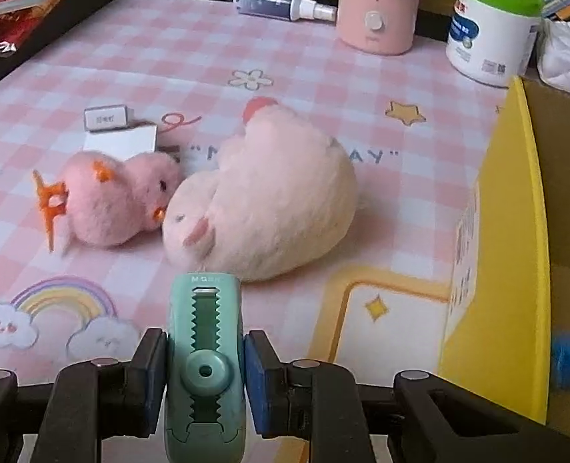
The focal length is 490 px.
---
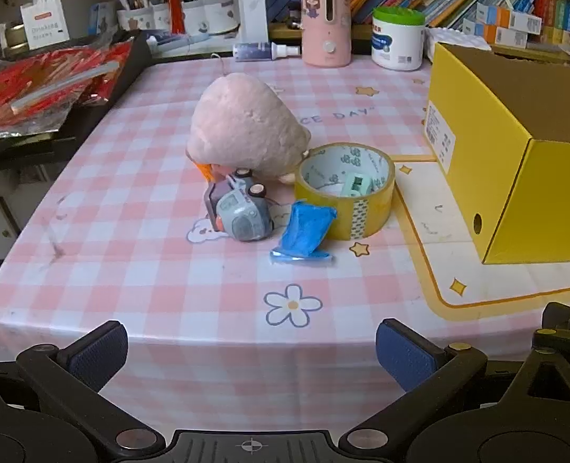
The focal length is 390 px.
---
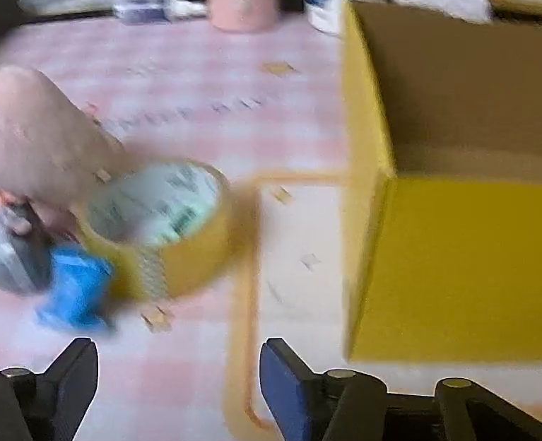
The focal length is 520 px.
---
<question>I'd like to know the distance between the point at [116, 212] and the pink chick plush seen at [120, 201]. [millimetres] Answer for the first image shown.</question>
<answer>6</answer>
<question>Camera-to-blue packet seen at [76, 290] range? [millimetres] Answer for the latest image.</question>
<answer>263</answer>
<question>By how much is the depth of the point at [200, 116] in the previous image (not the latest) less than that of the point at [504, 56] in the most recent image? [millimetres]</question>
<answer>73</answer>
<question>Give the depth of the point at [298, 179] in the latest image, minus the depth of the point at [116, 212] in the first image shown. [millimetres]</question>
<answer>122</answer>
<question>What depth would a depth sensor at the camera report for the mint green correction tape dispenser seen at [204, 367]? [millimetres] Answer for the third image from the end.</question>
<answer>131</answer>
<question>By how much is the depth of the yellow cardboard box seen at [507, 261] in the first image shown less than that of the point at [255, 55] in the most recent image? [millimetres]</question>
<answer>371</answer>
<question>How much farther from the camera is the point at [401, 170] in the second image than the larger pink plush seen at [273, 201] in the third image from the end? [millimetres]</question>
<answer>155</answer>
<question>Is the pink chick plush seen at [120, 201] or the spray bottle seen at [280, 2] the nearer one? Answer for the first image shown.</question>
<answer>pink chick plush</answer>
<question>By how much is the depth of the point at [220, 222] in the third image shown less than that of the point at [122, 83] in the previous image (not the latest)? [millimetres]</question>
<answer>284</answer>
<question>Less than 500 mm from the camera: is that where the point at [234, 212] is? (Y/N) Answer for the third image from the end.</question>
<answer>Y</answer>
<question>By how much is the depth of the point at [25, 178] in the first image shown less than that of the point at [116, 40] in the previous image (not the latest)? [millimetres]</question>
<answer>295</answer>
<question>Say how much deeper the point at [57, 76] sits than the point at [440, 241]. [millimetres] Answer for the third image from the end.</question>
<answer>118</answer>
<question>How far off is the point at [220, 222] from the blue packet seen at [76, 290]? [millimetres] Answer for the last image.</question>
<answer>88</answer>
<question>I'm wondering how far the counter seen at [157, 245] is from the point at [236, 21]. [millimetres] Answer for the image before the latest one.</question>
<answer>682</answer>
